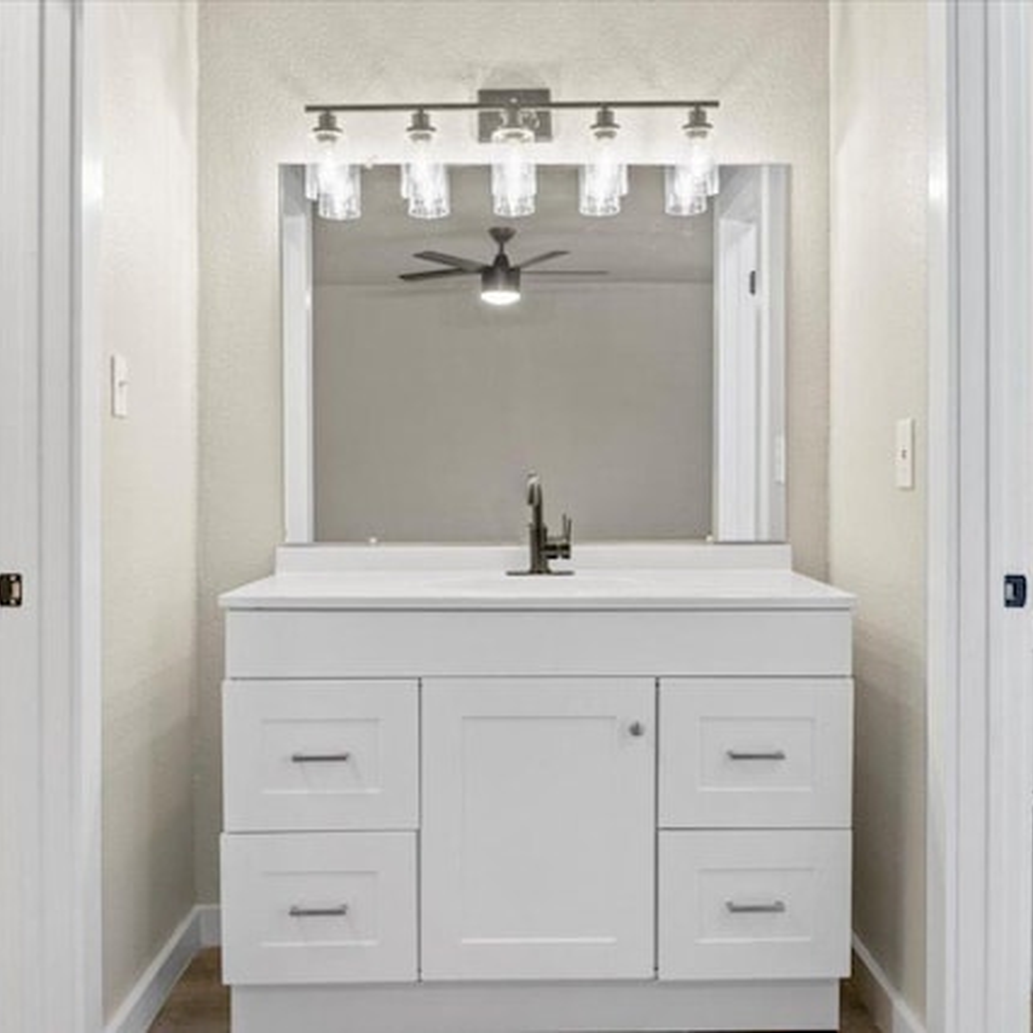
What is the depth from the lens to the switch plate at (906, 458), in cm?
203.7
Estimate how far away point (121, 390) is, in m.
2.059
